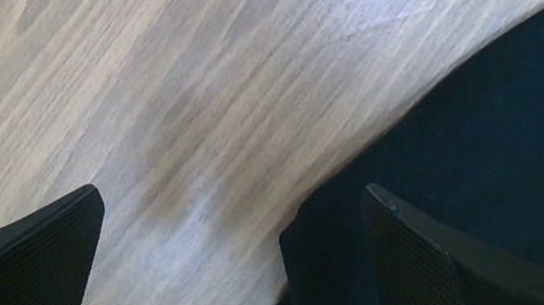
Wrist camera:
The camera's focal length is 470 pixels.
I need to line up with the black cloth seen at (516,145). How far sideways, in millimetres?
right 114
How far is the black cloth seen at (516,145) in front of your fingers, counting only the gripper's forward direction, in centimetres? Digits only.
3.5
